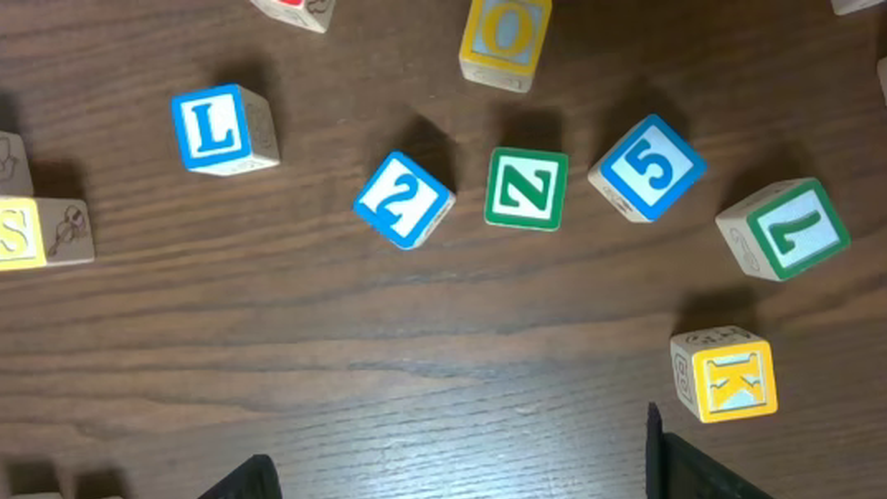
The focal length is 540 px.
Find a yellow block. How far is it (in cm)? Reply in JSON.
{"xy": [5, 217], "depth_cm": 23.1}
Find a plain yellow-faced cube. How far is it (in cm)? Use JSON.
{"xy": [722, 356], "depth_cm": 21.1}
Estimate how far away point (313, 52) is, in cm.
24.0
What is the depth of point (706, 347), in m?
0.215
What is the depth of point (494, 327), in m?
0.249
